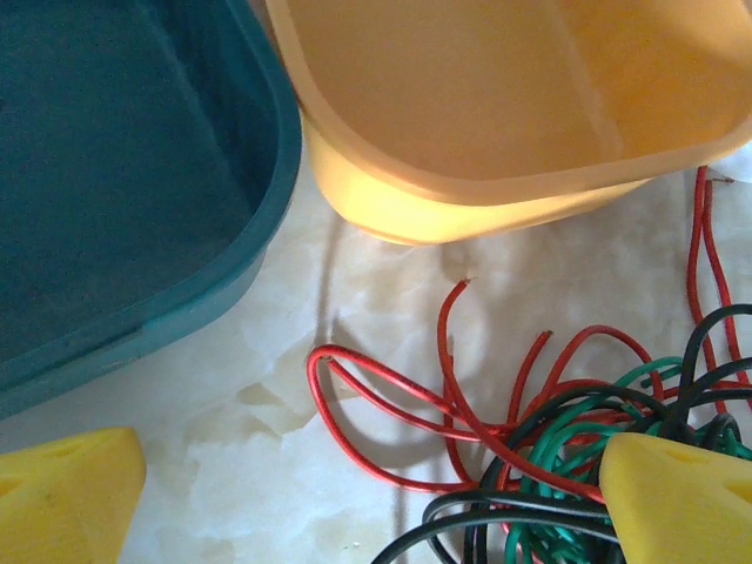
Given the teal tray near [119, 154] and the orange tray near [470, 200], the closer one to the gripper is the orange tray.
